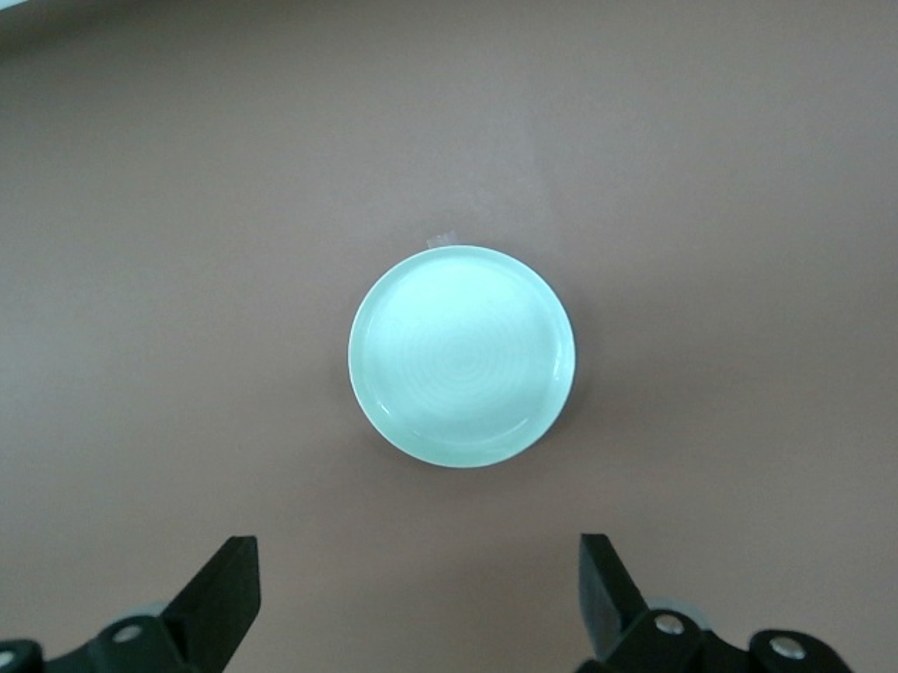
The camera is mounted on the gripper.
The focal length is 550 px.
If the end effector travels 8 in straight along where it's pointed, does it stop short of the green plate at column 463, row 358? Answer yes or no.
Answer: yes
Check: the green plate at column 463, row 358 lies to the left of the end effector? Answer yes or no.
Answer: no
